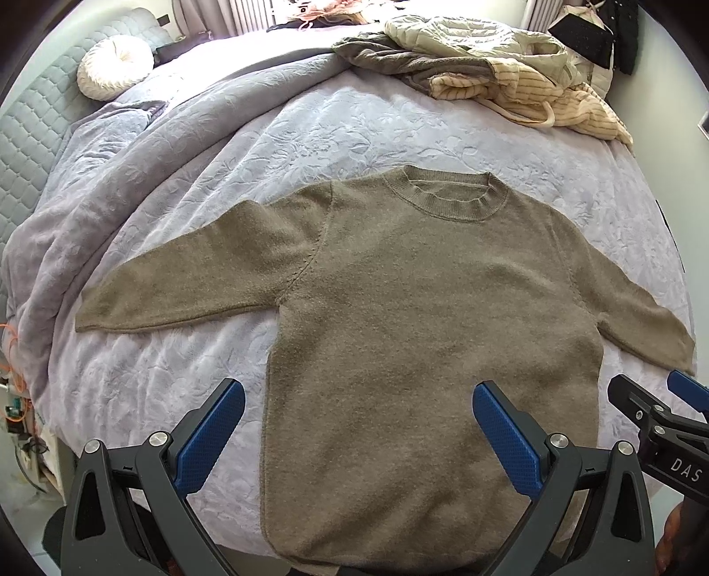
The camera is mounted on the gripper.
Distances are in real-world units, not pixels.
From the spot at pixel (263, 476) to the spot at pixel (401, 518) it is 0.136 m.
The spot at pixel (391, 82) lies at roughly 0.440 m from the camera.
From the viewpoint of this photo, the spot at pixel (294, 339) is 0.264 m away.
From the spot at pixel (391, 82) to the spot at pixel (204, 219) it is 0.466 m.
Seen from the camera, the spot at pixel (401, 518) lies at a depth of 0.188 m.
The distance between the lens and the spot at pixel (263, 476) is 0.214 m.
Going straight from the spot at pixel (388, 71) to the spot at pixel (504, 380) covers 0.599 m.
